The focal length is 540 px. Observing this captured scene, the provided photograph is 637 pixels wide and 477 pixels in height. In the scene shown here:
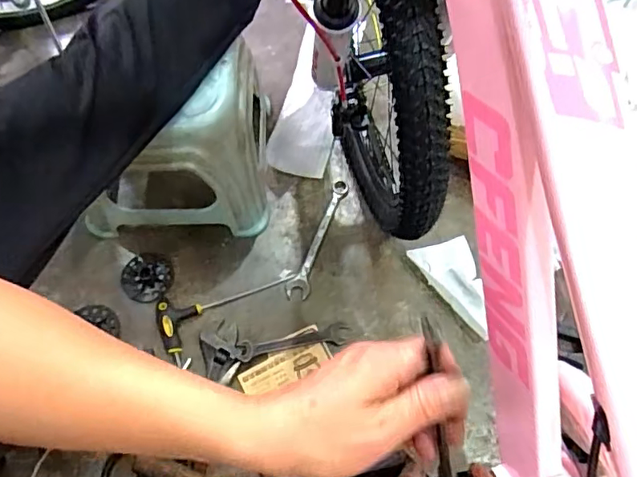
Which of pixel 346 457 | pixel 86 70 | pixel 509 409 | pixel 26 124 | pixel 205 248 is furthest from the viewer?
pixel 205 248

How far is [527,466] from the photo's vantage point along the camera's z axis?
0.438 metres

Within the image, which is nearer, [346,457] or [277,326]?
[346,457]

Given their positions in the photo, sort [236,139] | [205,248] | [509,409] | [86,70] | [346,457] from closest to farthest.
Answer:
[346,457] → [509,409] → [86,70] → [236,139] → [205,248]

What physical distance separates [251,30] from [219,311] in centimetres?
56.8

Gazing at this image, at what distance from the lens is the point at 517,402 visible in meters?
0.418

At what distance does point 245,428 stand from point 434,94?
340 mm

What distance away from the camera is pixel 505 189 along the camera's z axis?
0.340m

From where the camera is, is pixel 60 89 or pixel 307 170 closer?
pixel 60 89

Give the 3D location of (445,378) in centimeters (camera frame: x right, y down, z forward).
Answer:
(7.6, 8.4, 31.8)

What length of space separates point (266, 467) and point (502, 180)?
22.4 centimetres

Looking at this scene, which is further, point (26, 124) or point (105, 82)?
point (105, 82)

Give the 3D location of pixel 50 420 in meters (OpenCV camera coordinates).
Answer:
(-0.149, 0.101, 0.296)

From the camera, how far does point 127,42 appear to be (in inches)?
23.37

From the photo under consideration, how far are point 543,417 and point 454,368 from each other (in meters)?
0.139

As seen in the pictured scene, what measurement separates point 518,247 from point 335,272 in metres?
0.469

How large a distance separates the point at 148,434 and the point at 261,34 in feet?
2.902

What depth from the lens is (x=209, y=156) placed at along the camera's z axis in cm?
68.4

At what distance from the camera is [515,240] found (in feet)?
1.149

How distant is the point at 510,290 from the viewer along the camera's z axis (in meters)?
0.369

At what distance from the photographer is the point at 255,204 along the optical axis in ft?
2.592

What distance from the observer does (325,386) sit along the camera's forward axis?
30.9 centimetres

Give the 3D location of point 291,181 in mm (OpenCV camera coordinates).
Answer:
(-44, -92, 871)
